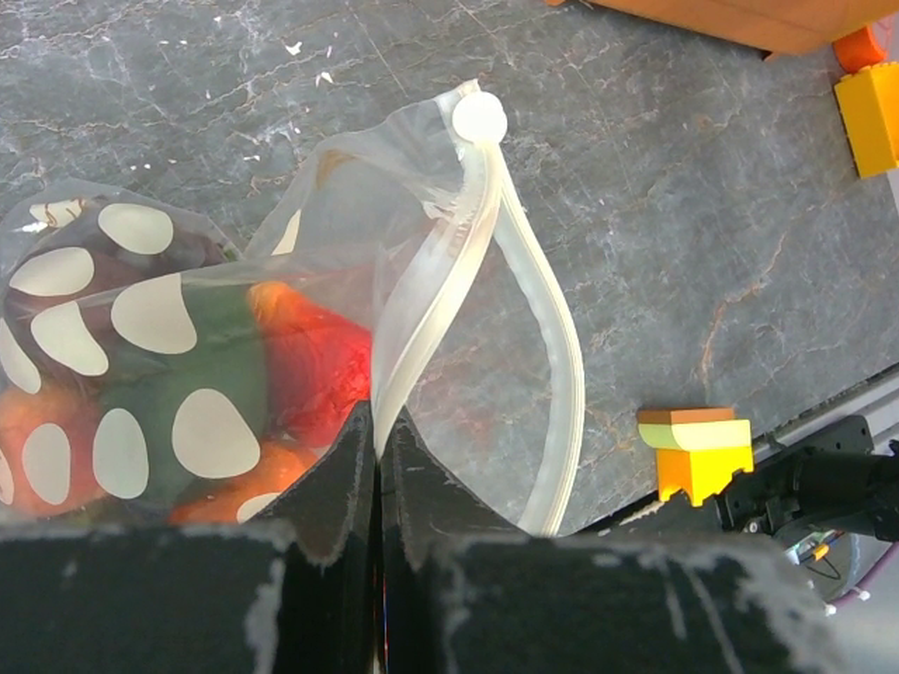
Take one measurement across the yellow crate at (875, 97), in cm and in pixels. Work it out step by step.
True span: about 9.7 cm
Edge pixels: (866, 67), (896, 165)
Span in the image = sqrt((896 - 866)^2 + (165 - 67)^2) = 102 px
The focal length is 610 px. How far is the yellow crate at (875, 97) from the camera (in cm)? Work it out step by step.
Distance = focal length * true span / span in the image = 610 * 9.7 / 102 = 58.0 cm
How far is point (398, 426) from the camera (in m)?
0.124
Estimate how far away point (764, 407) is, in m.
0.505
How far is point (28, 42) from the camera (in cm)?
31.0
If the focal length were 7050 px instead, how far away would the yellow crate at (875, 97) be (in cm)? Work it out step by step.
Distance = focal length * true span / span in the image = 7050 * 9.7 / 102 = 670.4 cm
